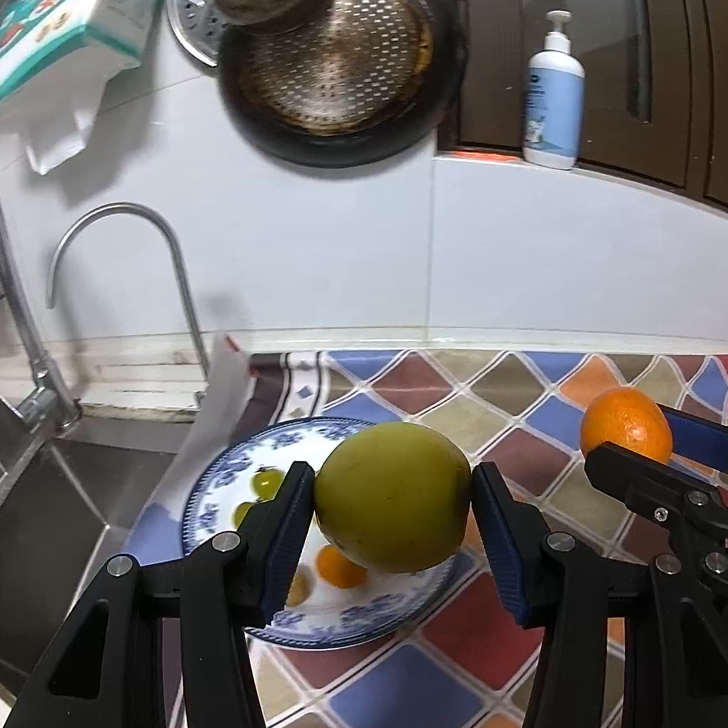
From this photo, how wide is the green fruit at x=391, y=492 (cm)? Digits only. 4.4
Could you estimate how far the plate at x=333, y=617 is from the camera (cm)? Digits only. 19.9
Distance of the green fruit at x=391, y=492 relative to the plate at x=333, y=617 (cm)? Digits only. 16.2
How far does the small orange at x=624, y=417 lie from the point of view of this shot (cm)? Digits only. 11.9
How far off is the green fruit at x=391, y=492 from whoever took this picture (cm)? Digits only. 9.6
